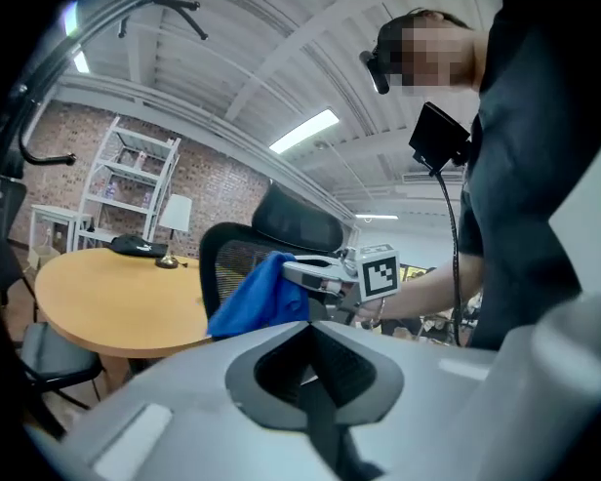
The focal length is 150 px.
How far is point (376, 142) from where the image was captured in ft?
5.92

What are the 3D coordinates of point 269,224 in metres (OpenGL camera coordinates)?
(-0.076, 0.039, -0.362)

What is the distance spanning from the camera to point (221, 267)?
0.838 feet

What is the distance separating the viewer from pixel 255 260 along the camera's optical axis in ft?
1.06

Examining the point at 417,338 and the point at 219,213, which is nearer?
the point at 417,338

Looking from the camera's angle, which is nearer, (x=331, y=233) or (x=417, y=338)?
(x=331, y=233)

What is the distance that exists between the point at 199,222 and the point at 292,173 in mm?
2004

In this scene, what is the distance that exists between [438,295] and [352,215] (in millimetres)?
4314

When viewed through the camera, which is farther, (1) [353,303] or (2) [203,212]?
(2) [203,212]

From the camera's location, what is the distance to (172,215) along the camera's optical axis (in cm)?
60.3

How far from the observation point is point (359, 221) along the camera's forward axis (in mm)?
4681

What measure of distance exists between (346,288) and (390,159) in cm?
284.9

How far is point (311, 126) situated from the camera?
1429 millimetres

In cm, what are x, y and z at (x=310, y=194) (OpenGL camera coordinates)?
(25.8, 117.2, -366.7)

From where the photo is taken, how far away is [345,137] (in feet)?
6.78

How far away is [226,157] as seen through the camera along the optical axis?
2.36 m

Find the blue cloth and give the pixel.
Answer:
(261, 296)

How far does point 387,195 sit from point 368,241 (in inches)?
74.05
